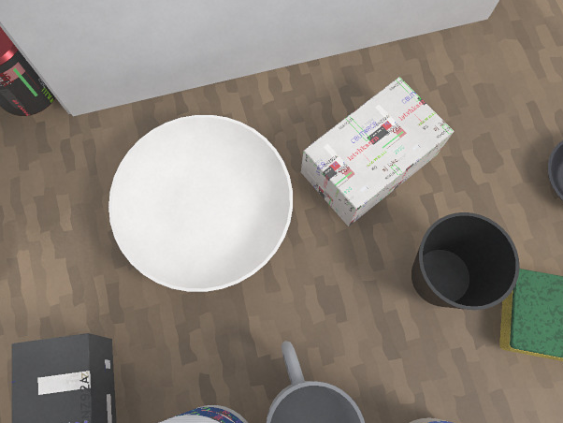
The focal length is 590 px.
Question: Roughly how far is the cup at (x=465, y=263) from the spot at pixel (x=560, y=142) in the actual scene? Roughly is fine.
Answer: 16cm

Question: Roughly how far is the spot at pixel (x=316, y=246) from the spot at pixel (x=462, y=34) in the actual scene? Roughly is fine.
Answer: 30cm

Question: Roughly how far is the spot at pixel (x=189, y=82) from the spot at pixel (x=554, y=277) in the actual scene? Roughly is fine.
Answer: 42cm

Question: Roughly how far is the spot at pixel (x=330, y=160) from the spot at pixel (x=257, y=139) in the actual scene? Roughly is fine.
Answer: 8cm

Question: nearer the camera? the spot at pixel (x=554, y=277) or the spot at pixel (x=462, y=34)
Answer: the spot at pixel (x=554, y=277)

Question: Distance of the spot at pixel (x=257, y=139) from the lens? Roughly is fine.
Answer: 59cm

